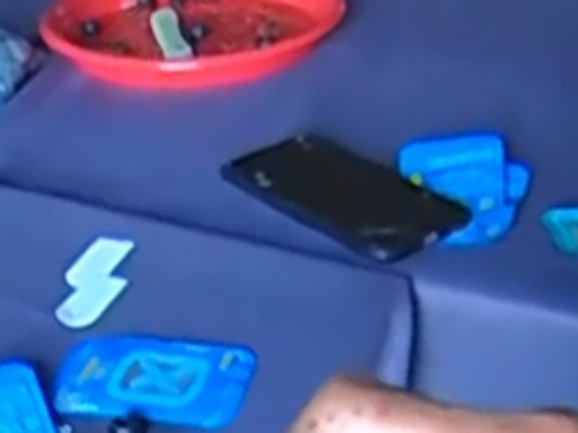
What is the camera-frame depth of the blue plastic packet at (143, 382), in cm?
65.6
